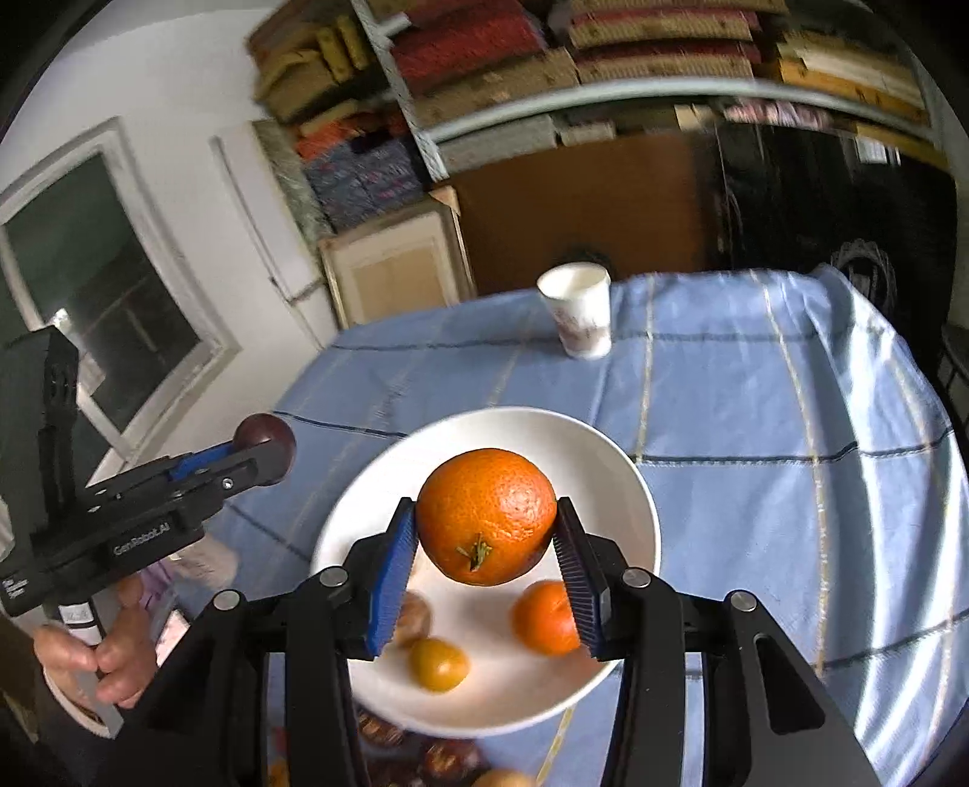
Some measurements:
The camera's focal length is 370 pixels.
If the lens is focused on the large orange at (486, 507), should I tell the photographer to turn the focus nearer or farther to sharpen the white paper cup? Farther
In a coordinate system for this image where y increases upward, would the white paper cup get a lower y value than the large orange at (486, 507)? No
